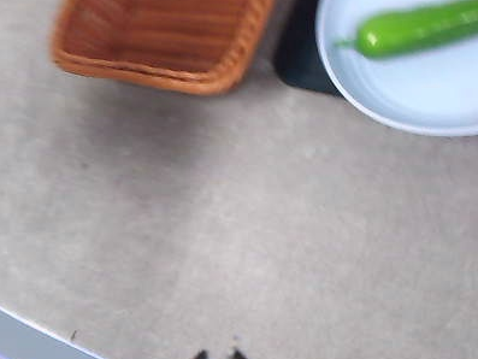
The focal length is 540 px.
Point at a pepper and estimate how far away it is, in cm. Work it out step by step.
Pixel: (455, 19)
Edges: (449, 1), (459, 40)
Apparent size = √((459 - 449)² + (40 - 1)²) = 40 px
Actual size ≈ 2.6 cm
Depth = focal length × actual size / apparent size = 540 × 2.6 / 40 = 35.1 cm
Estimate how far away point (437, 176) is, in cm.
38.5
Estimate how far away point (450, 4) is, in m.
0.370
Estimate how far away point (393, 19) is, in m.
0.381
